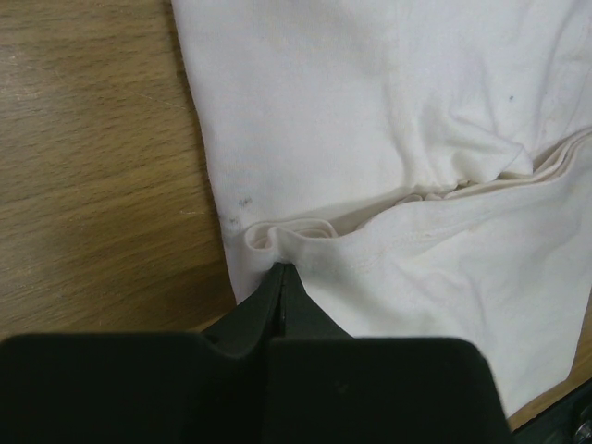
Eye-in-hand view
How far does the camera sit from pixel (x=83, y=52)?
10.4 centimetres from the camera.
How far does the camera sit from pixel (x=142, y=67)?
11.1 centimetres from the camera.
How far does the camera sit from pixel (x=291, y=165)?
13.6 centimetres from the camera.
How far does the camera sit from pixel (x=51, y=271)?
12.0 centimetres from the camera.
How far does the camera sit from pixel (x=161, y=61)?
11.2 centimetres from the camera.
